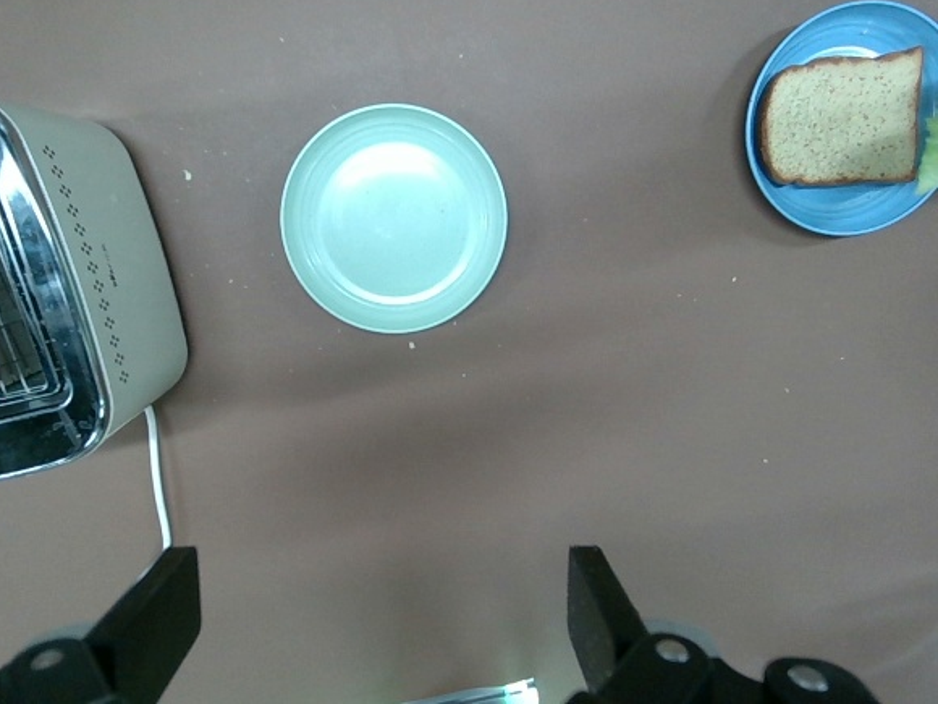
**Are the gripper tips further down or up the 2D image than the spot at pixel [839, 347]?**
Down

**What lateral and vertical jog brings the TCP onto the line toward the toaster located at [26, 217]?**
Left by 0.238 m, then up by 0.107 m

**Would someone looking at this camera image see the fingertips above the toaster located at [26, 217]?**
No

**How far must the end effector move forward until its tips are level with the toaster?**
~0.232 m

